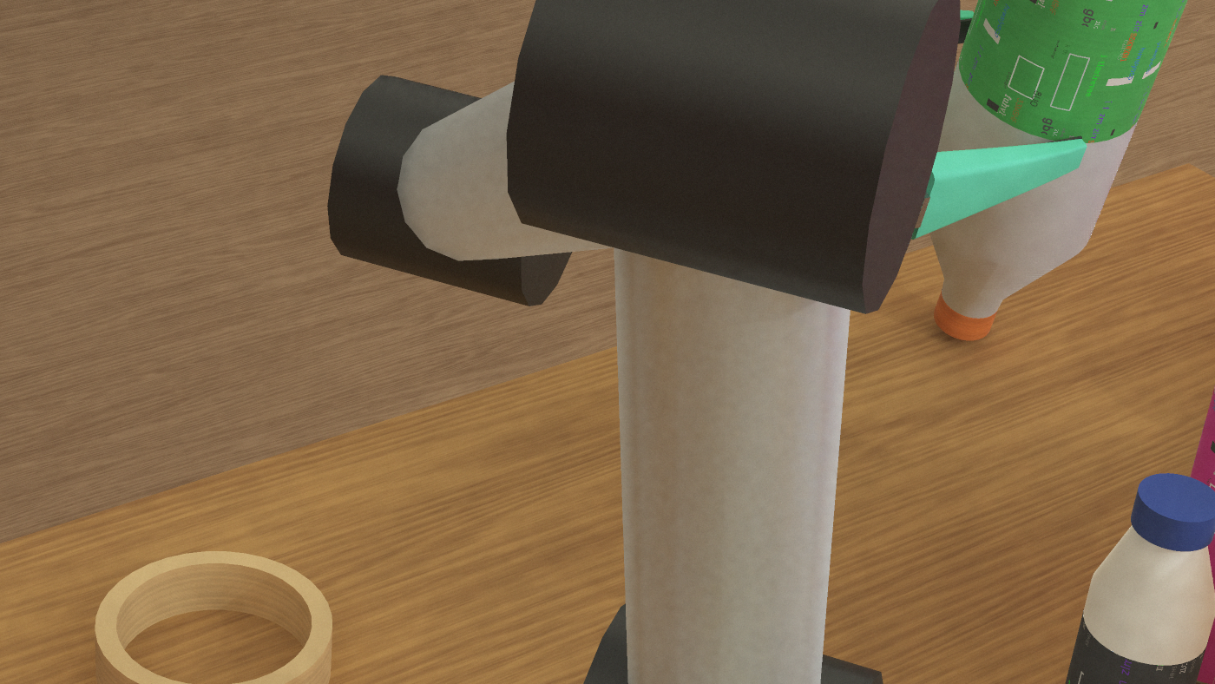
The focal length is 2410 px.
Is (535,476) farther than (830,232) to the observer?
Yes

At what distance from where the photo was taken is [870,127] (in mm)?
518

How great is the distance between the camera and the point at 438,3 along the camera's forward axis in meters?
3.117

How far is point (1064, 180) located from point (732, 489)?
52.5 cm

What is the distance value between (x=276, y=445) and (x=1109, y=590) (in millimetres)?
1449

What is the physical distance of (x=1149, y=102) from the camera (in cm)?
306.0

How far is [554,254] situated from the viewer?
1003 millimetres

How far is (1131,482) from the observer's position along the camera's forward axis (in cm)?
113.5

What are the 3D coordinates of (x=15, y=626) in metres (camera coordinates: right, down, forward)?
(-0.239, 0.115, 0.971)

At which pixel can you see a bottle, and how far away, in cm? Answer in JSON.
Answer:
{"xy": [1152, 591], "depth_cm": 86.6}

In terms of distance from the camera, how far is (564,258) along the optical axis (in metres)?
1.019

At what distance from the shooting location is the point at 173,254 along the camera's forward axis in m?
2.516

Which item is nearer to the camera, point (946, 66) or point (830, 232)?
point (830, 232)

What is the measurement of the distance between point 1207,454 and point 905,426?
8.46 inches

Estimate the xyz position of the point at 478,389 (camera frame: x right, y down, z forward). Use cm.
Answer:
(-12.6, 4.6, 235.3)

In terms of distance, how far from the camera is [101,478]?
2171 millimetres

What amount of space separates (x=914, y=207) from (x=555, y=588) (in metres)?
0.476

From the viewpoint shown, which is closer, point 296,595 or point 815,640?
point 815,640
